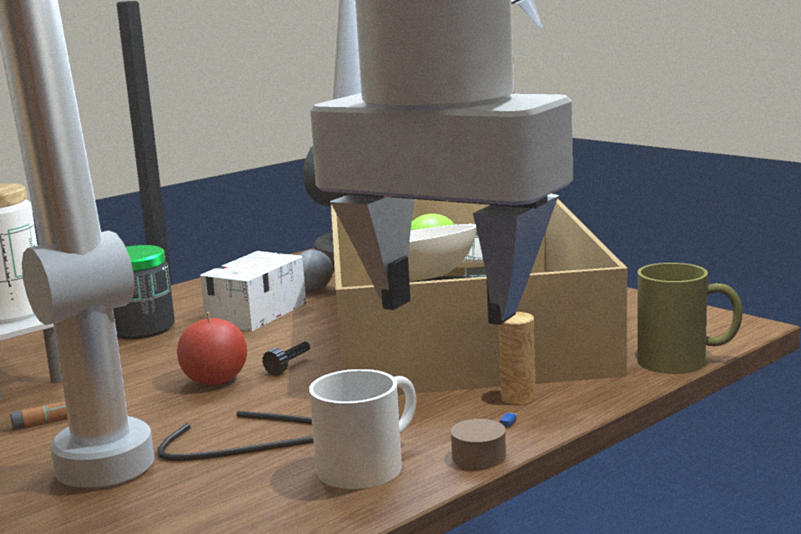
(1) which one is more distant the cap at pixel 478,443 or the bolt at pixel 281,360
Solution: The bolt.
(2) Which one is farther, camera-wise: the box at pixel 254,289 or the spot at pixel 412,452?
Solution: The box at pixel 254,289.
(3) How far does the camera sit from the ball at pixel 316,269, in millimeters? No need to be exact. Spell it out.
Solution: One thousand four hundred eighty-one millimetres.
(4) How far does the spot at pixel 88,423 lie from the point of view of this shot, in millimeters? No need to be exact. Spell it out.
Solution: Nine hundred sixty-six millimetres.
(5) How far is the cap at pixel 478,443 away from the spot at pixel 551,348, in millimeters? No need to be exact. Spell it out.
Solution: Two hundred eleven millimetres.
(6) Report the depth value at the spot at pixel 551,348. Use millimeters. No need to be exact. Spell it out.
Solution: One thousand one hundred thirty-four millimetres.
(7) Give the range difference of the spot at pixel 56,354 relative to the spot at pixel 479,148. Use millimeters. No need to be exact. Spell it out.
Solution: Seven hundred thirty-five millimetres.
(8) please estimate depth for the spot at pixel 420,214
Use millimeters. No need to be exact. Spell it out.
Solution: One thousand four hundred ninety-one millimetres.
